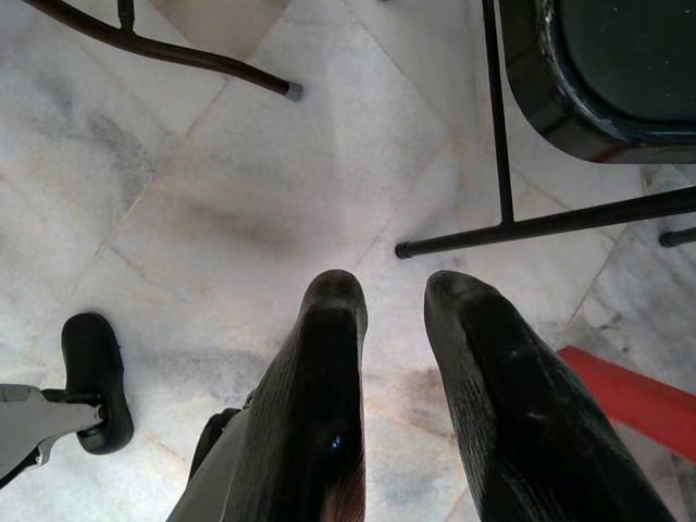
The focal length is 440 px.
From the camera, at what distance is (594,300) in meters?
0.69

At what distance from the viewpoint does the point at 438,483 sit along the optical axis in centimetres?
65.2

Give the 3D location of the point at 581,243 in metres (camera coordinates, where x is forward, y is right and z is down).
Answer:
(0.694, 0.368, -0.023)

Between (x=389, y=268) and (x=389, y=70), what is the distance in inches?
12.14

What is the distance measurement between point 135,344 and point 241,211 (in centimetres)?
24.6

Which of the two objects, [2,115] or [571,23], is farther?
[2,115]

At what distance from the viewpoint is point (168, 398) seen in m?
0.63

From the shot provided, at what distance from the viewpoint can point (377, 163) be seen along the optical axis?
2.204 ft

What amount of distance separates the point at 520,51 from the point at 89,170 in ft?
2.01

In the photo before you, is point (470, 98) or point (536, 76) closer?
point (536, 76)

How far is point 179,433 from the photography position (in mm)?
631

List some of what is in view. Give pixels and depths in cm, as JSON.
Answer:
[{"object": "tiled floor", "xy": [196, 185], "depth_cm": 65.2}]

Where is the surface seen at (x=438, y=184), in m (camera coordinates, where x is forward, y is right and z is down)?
(0.676, 0.138, -0.112)

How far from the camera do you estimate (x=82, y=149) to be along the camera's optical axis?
0.65m

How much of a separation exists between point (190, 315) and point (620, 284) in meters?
0.67

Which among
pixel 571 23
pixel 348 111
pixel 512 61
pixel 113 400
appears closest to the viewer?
pixel 571 23

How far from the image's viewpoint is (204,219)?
0.65m

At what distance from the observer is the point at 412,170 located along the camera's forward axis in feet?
2.21
